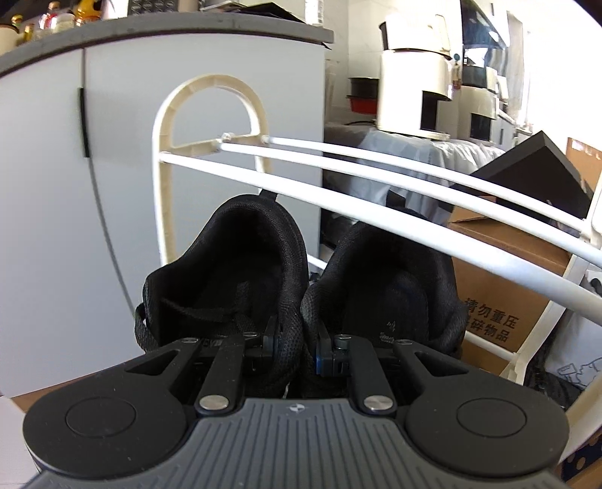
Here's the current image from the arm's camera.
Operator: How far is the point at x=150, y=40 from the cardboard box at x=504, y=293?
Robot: They're about 77 centimeters apart.
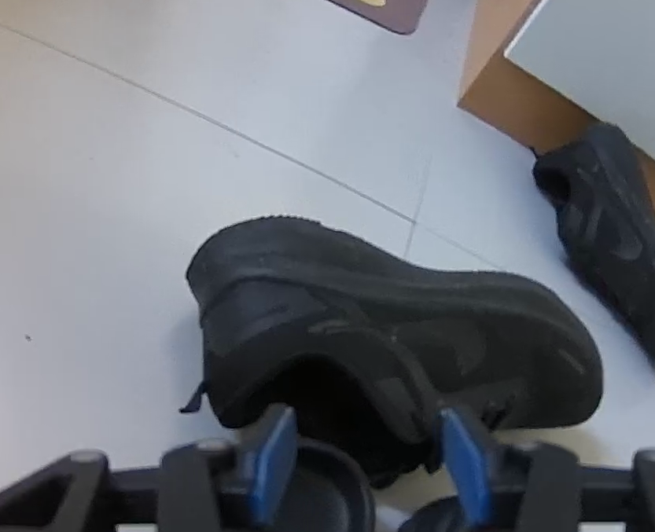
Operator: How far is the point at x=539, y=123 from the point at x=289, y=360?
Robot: They're about 49 centimeters apart.
